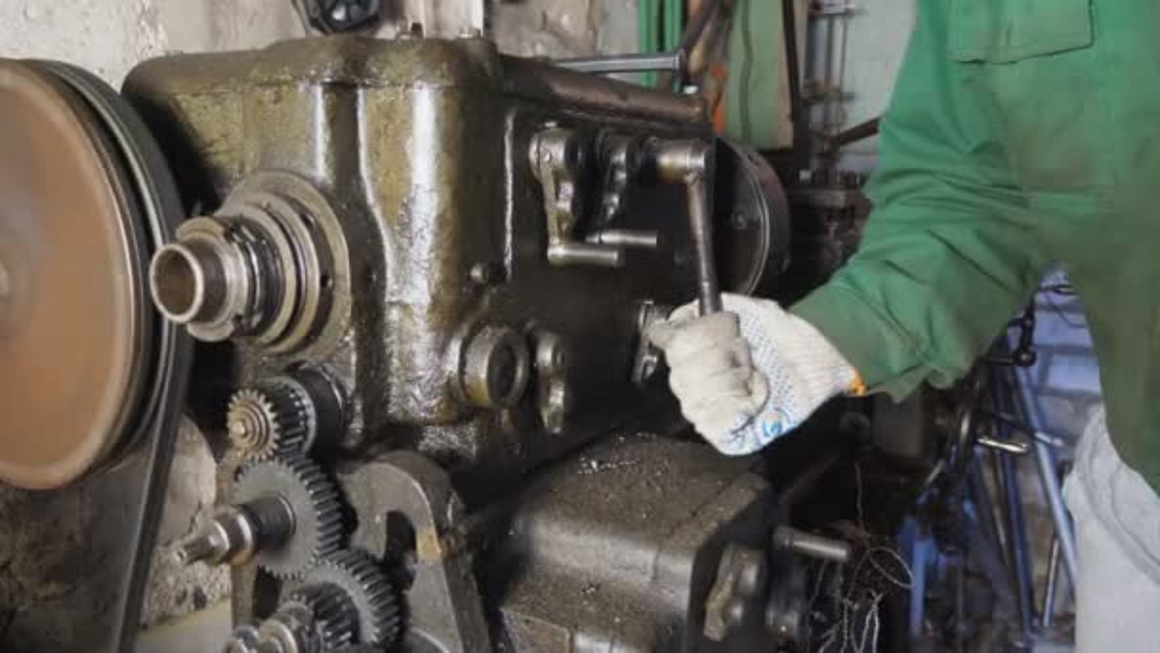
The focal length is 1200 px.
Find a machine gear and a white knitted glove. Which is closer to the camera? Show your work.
Machine gear: at (304, 510), depth: about 81.1 cm
White knitted glove: at (748, 371), depth: about 96.4 cm
Comparison: 81.1 < 96.4
Closer to the camera: machine gear
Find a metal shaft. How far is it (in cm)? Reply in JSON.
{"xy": [699, 209], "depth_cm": 93.2}
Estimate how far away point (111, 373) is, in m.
0.840
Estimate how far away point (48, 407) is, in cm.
87.8
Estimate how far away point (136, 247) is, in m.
0.837
